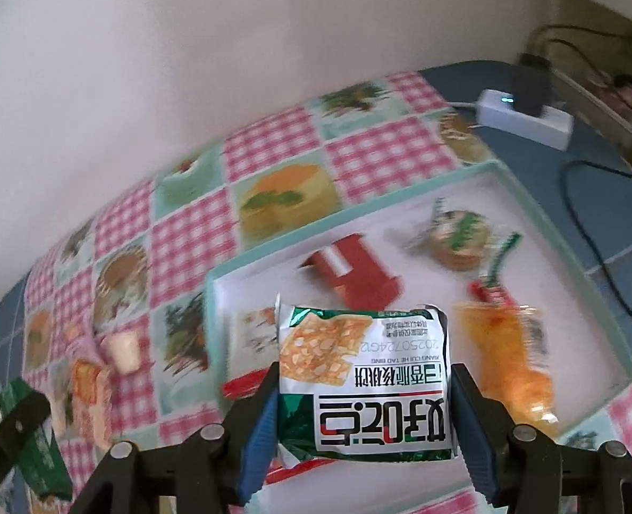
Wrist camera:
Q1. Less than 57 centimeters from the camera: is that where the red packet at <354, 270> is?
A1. yes

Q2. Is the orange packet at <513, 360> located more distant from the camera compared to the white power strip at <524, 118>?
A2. no

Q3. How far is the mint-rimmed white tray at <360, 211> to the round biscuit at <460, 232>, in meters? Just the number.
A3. 0.087

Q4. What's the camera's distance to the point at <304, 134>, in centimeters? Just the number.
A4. 38.6

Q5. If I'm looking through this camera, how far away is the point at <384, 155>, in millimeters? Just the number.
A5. 339

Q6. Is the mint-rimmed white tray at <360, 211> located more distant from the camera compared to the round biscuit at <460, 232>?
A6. yes

